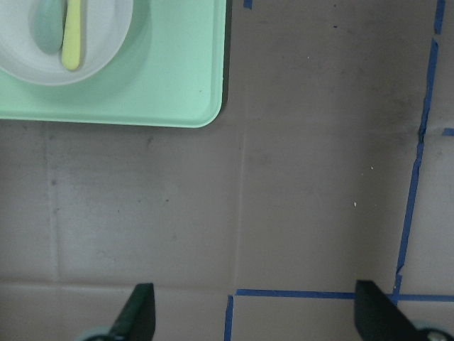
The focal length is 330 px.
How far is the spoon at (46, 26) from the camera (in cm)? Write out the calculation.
True size ≈ 3.5 cm
Opposite edges: (33, 26), (62, 27)
Size in pixels = √((62 - 33)² + (27 - 26)²) = 29 px
Distance from the camera = focal length × true size / size in pixels = 330 × 3.5 / 29 = 39.8 cm
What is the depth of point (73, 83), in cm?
40.4
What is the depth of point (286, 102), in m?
0.417
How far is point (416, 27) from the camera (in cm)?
40.5
